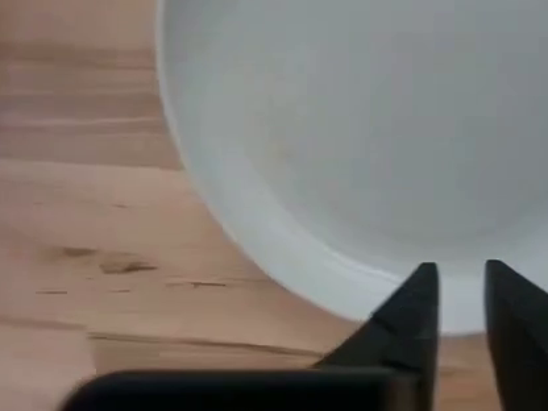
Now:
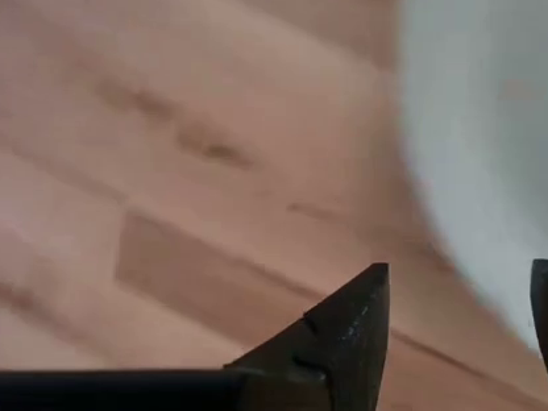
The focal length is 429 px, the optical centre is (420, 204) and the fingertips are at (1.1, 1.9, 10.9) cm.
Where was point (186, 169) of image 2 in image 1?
[115, 287]
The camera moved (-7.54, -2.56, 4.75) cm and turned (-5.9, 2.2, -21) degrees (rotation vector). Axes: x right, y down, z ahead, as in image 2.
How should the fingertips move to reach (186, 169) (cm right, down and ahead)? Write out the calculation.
Same point in image 1: (115, 287)
Lens distortion: small
Corrected for the turn = (115, 287) rotated by (5.9, -2.2, 21) degrees = (88, 124)
Shift in x = 88 − 186 = -98 px
Pixels from centre = 88 − 420 = -332 px
Depth = (focal length × move right − pixels from centre × move ahead) / shift = (429 × (-7.54) − (-332) × 4.75) / (-98) = (-3234.66 − (-1577)) / (-98) = -1657.66 / (-98) = 16.9 cm
Right of the camera = (x − centre x) × depth / focal length = (186 − 420) × 16.9 / 429 = -9.2 cm
Down from the camera = (y − centre y) × depth / focal length = (169 − 204) × 16.9 / 429 = -1.4 cm
From the fingertips = (right, down, depth) − fingertips = (-9.2, -1.4, 16.9) − (1.1, 1.9, 10.9) = (-10.3, -3.3, 6.0) cm
Is that point where the fingertips would close? no
